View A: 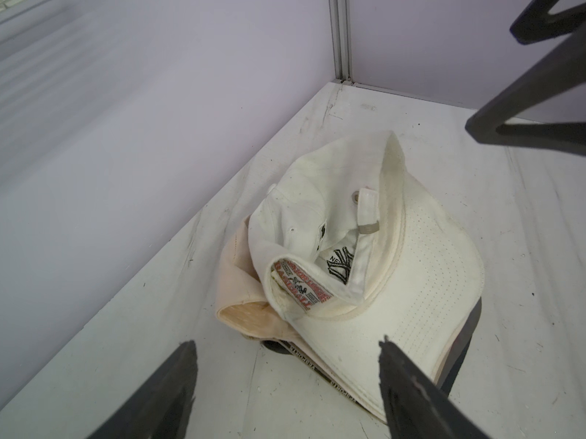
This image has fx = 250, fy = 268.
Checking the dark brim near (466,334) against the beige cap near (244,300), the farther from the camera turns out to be the dark brim.
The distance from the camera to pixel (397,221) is 24.2 cm.
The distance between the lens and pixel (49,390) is 33.7 cm.
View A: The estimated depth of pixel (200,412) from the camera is 28.2 cm.
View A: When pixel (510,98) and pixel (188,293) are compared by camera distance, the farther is pixel (188,293).
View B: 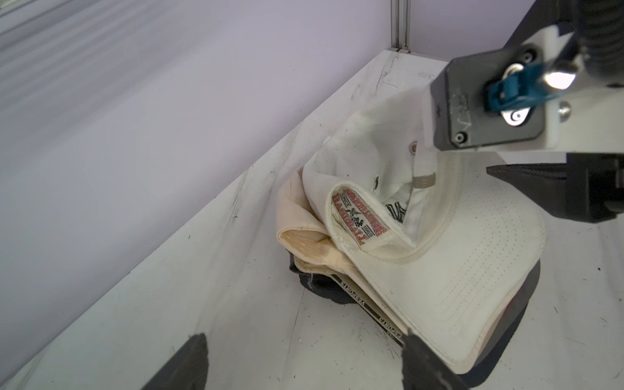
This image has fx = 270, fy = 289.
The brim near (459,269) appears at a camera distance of 24.2 cm.
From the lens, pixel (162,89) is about 36.7 cm away.
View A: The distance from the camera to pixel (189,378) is 8.4 cm.
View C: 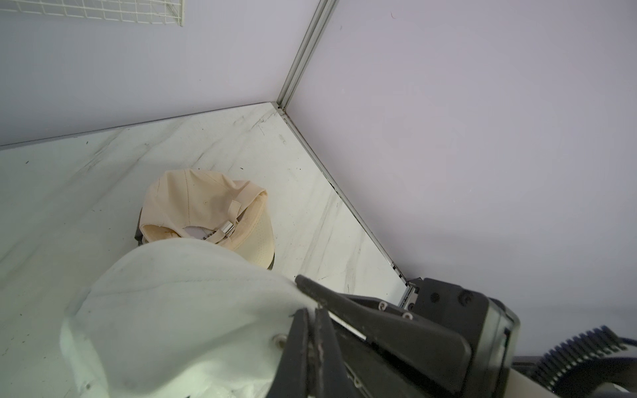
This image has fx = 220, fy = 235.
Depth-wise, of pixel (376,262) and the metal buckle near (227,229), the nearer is the metal buckle near (227,229).
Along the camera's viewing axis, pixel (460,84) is 47.8 cm out.
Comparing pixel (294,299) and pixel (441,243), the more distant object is pixel (441,243).
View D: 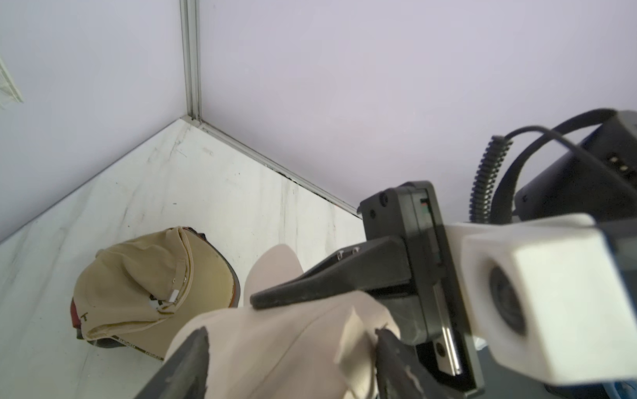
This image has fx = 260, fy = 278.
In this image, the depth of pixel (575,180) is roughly 14.2 cm.
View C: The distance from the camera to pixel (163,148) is 50.2 cm.
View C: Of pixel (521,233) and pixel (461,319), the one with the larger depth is pixel (521,233).
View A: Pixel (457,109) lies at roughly 45.1 cm from the camera.
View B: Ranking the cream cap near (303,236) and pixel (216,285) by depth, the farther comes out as pixel (216,285).
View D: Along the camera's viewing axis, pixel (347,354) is 9.8 cm out.
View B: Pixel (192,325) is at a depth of 34.1 cm.
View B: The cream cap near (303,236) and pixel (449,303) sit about 13.9 cm from each other.
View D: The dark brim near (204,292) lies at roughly 43.5 cm from the camera.
